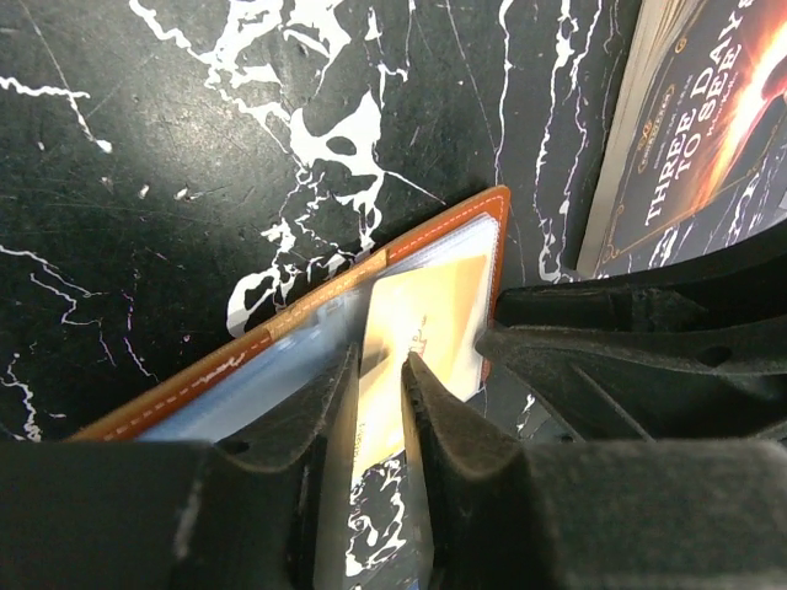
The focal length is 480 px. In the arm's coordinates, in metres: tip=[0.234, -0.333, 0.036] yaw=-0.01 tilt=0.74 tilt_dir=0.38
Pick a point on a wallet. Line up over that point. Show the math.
Wallet: pixel (250, 375)
Where the gripper would land: (363, 347)
Error right in the picture ≈ -0.037 m
Error up in the picture ≈ 0.009 m (as if seen from straight overhead; perspective puts the point's pixel below the landing spot)
Picture right, in the arm's axes = (cos(yaw), sin(yaw)) = (cos(-0.01), sin(-0.01)) = (1.000, -0.010)
Picture up, in the arm's axes = (-sin(yaw), cos(yaw)) = (0.010, 1.000)
Move = error right × picture right + error up × picture up = -0.037 × (1.000, -0.010) + 0.009 × (0.010, 1.000) = (-0.037, 0.009) m
New position = tip + move = (0.234, -0.333) + (-0.037, 0.009) = (0.197, -0.324) m
Length of the move = √((-0.037)² + 0.009²) = 0.038 m
Lined up before the move (within 0.02 m)? 0.038 ≥ 0.02, so no
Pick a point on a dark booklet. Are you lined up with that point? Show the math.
Dark booklet: pixel (697, 138)
Where the gripper would land: (363, 347)
Error right in the picture ≈ 0.215 m
Error up in the picture ≈ 0.027 m
Picture right, in the arm's axes = (cos(yaw), sin(yaw)) = (cos(-0.01), sin(-0.01)) = (1.000, -0.010)
Picture up, in the arm's axes = (-sin(yaw), cos(yaw)) = (0.010, 1.000)
Move = error right × picture right + error up × picture up = 0.215 × (1.000, -0.010) + 0.027 × (0.010, 1.000) = (0.215, 0.025) m
New position = tip + move = (0.234, -0.333) + (0.215, 0.025) = (0.449, -0.308) m
Length of the move = √(0.215² + 0.025²) = 0.216 m
Lined up (within 0.02 m)? 0.216 ≥ 0.02, so no
